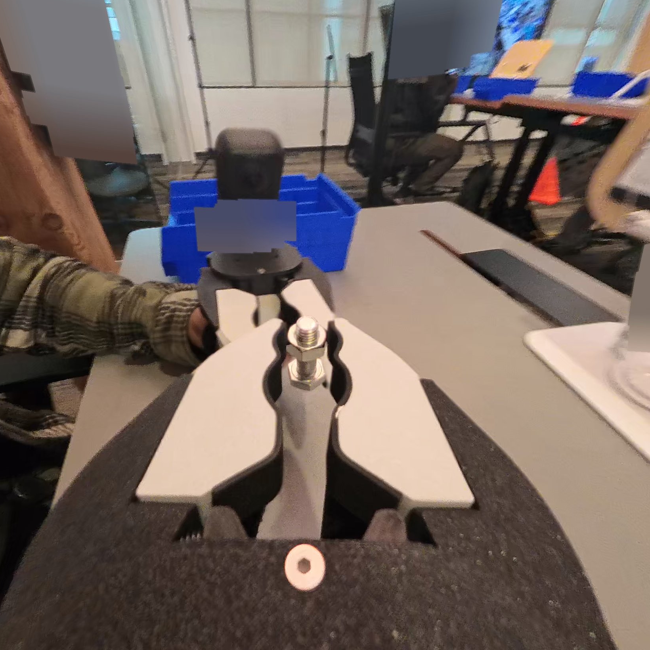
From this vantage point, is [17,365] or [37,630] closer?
[37,630]

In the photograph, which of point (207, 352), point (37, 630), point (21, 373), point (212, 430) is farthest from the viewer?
point (21, 373)

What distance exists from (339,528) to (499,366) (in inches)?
10.62

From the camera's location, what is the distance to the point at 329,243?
50.9 cm

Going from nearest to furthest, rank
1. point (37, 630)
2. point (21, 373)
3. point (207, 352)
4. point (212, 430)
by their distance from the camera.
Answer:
1. point (37, 630)
2. point (212, 430)
3. point (207, 352)
4. point (21, 373)

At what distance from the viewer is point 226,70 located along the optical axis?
418.9 centimetres

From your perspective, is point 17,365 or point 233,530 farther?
point 17,365

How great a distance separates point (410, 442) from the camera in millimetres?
74

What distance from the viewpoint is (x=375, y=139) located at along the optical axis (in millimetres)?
1285

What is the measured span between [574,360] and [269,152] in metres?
0.41

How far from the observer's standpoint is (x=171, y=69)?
12.238 feet

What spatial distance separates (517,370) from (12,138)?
0.85 meters

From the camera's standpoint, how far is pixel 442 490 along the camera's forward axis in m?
0.06

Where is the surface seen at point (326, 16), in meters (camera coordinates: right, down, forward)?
(-0.003, -3.816, 4.279)

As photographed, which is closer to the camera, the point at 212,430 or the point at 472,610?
the point at 472,610

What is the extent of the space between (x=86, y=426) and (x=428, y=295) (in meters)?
0.47

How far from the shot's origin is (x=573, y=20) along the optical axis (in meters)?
5.09

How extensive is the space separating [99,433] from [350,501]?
1.024ft

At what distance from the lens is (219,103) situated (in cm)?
427.5

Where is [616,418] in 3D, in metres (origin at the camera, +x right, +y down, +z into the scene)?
(0.289, 0.096, 0.331)

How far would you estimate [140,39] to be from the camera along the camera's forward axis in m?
3.51

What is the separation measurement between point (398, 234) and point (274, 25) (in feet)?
16.26

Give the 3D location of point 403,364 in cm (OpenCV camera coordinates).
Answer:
(2.4, 1.3, 10.2)
